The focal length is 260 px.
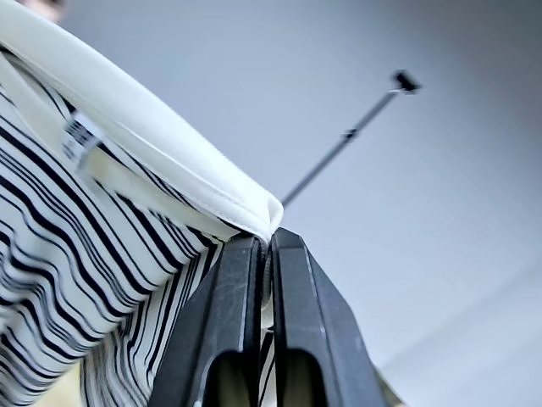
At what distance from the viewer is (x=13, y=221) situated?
14.4 cm

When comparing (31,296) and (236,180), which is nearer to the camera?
(236,180)

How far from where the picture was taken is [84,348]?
6.10 inches

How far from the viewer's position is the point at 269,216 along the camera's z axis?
8.6cm

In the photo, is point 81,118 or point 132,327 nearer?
point 81,118

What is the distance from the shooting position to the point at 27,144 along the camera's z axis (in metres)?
0.123

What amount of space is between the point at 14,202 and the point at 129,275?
81mm

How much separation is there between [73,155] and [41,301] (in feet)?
0.314

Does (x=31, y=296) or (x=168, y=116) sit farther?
(x=31, y=296)

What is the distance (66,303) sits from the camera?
0.459ft

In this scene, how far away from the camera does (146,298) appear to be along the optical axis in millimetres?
130

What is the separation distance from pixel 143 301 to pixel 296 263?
3.92 inches

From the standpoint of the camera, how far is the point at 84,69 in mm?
90

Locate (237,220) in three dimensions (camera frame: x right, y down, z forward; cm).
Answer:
(-1.0, 0.0, 8.4)

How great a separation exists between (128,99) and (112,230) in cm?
6.4

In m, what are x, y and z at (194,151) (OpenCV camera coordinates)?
(-0.025, -0.022, 0.085)

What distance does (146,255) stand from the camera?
0.393 feet
